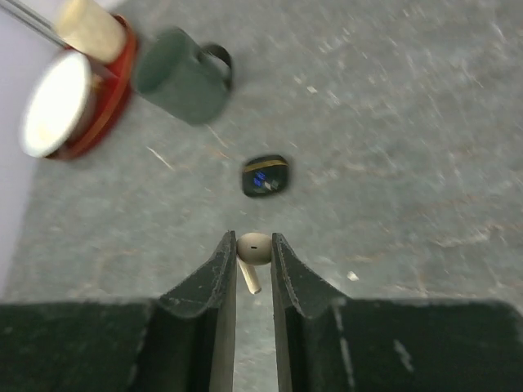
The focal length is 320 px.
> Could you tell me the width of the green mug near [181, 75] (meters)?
approximately 0.115 m
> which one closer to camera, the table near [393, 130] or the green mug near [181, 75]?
the table
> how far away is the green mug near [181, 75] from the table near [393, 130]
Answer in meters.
approximately 0.226 m
